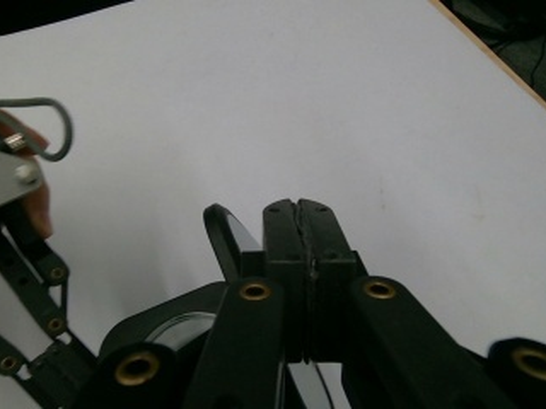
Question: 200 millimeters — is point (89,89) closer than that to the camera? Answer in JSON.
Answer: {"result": false}

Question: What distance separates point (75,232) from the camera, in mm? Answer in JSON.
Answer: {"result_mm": 273}

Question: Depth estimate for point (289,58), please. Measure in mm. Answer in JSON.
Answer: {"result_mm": 360}

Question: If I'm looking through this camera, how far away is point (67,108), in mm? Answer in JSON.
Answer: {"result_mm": 326}

